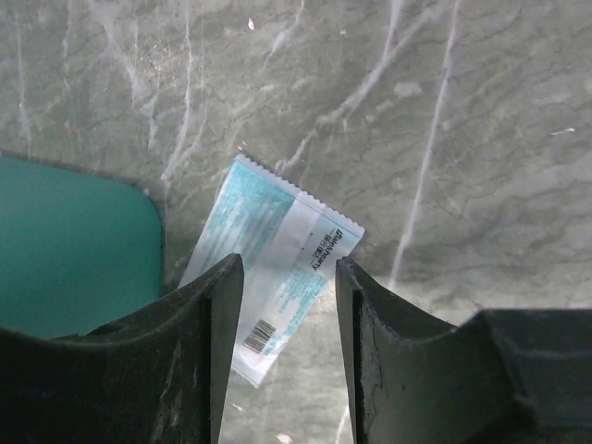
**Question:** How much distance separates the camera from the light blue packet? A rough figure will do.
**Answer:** 6 in

